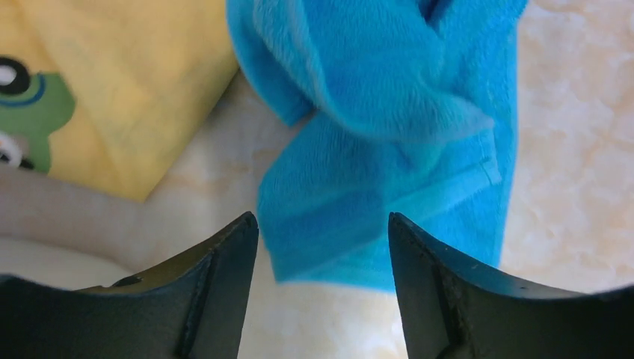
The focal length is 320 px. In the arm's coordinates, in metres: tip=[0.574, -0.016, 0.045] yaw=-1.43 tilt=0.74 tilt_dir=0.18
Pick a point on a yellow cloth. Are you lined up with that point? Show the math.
Yellow cloth: pixel (127, 82)
Where the gripper would land, going straight down: (323, 215)
Error right in the image ≈ -0.084 m
Error up in the image ≈ 0.061 m
Image right, in the arm's axes = (cos(yaw), sin(yaw)) = (cos(-1.43), sin(-1.43)) = (0.140, -0.990)
Image up, in the arm's axes = (-sin(yaw), cos(yaw)) = (0.990, 0.140)
Move = error right · image right + error up · image up = -0.084 · (0.140, -0.990) + 0.061 · (0.990, 0.140) = (0.049, 0.092) m
New position = tip + move = (0.574, -0.016) + (0.049, 0.092) = (0.623, 0.076) m
Distance to move = √(0.049² + 0.092²) = 0.104 m
Lined up (within 0.02 m)? 0.104 ≥ 0.02, so no
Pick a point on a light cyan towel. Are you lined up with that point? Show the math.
Light cyan towel: pixel (389, 112)
Where the gripper would land, going straight down: (323, 215)
Error right in the image ≈ 0.026 m
Error up in the image ≈ 0.048 m
Image right, in the arm's axes = (cos(yaw), sin(yaw)) = (cos(-1.43), sin(-1.43)) = (0.140, -0.990)
Image up, in the arm's axes = (-sin(yaw), cos(yaw)) = (0.990, 0.140)
Move = error right · image right + error up · image up = 0.026 · (0.140, -0.990) + 0.048 · (0.990, 0.140) = (0.051, -0.019) m
New position = tip + move = (0.574, -0.016) + (0.051, -0.019) = (0.625, -0.035) m
Distance to move = √(0.051² + (-0.019)²) = 0.054 m
Lined up (within 0.02 m)? 0.054 ≥ 0.02, so no
